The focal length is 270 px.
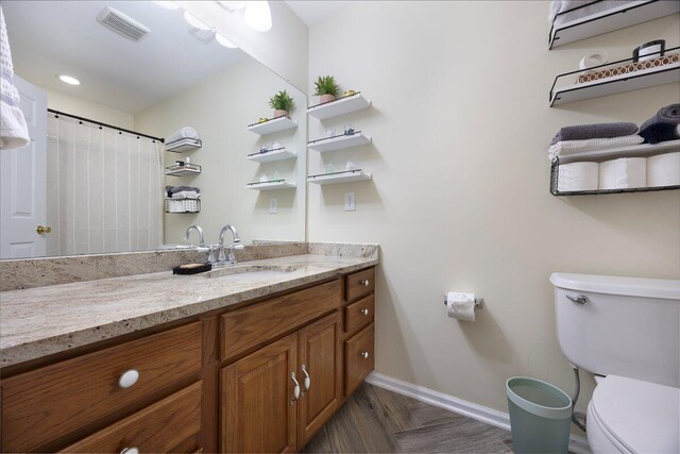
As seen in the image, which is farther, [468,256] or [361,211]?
[361,211]

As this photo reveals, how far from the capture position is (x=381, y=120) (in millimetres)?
1719

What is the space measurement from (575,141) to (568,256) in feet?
1.71

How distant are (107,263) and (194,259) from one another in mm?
334

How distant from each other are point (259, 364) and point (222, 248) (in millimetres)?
697

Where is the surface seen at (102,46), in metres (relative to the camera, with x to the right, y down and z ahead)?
(-0.92, -0.70, 1.04)

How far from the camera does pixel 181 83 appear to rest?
1296mm

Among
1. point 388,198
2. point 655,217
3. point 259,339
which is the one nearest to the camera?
point 259,339

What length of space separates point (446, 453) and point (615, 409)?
2.40 ft

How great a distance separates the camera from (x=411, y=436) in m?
1.32

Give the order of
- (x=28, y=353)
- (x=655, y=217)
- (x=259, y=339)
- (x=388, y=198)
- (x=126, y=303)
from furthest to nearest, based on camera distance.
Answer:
(x=388, y=198) → (x=655, y=217) → (x=259, y=339) → (x=126, y=303) → (x=28, y=353)

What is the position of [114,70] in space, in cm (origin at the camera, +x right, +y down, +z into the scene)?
(-90, -62, 106)

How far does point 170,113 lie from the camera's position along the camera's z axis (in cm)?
124

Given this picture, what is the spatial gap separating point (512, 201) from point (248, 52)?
173 centimetres

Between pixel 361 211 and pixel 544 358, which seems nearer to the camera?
pixel 544 358

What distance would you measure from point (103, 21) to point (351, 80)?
129 centimetres

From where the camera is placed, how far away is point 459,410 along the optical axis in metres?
1.48

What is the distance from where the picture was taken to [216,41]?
147cm

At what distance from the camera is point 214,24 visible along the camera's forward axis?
1453 mm

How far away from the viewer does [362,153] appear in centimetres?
179

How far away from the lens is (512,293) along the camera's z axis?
1364mm

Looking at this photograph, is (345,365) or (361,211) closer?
(345,365)

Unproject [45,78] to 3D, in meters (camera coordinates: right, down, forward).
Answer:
(-0.98, -0.50, 0.89)
